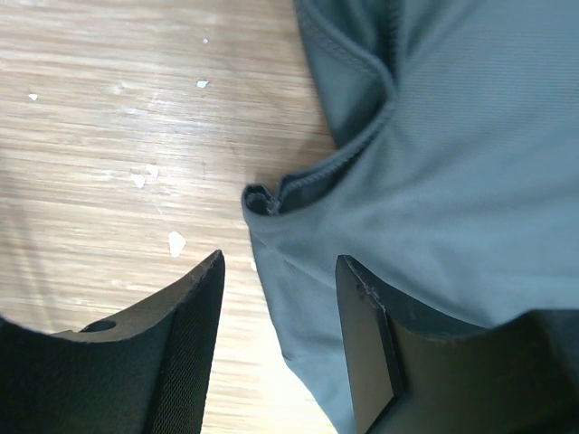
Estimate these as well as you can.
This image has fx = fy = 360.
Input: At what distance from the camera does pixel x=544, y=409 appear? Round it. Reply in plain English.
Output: I'd estimate 4 centimetres.
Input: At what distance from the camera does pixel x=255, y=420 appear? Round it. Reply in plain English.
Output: I'd estimate 28 centimetres.
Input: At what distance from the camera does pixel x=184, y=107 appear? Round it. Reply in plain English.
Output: I'd estimate 17 centimetres.
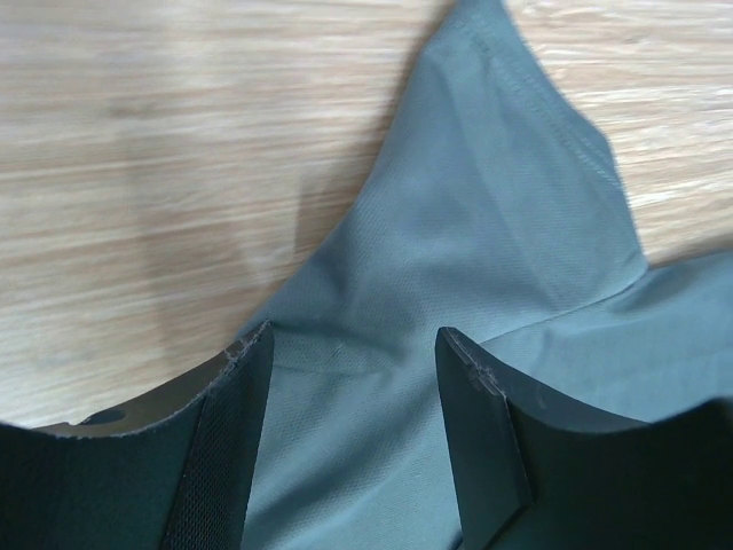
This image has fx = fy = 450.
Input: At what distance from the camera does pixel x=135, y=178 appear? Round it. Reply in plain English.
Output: I'd estimate 13 centimetres.
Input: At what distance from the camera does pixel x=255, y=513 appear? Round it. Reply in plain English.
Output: I'd estimate 17 centimetres.
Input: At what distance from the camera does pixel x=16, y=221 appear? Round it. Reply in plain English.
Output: I'd estimate 12 centimetres.
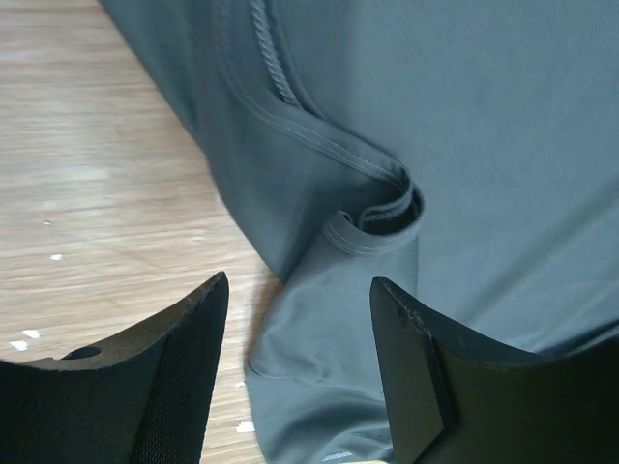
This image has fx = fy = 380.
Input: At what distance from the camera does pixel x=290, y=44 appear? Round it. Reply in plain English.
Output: I'd estimate 15 centimetres.
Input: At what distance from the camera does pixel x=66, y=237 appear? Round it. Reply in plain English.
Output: I'd estimate 17 centimetres.
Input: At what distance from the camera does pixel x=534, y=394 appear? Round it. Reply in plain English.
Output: I'd estimate 5 centimetres.
